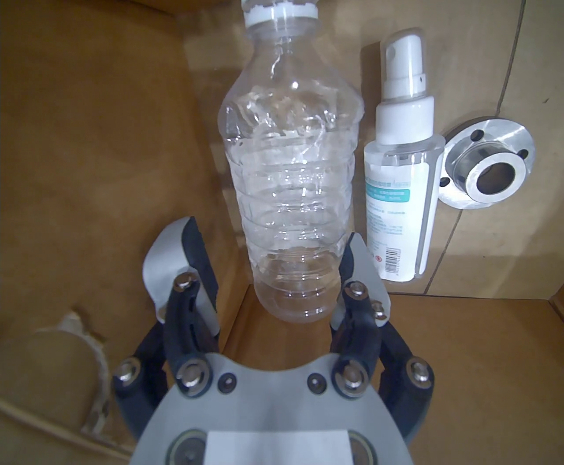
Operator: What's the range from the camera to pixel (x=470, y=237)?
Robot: 0.149 metres
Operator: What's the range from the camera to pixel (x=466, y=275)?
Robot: 0.170 metres
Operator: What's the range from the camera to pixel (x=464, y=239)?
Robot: 0.151 metres
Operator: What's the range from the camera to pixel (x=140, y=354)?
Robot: 0.072 metres
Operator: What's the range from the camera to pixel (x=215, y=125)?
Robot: 0.147 metres
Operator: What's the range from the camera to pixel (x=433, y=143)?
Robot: 0.105 metres
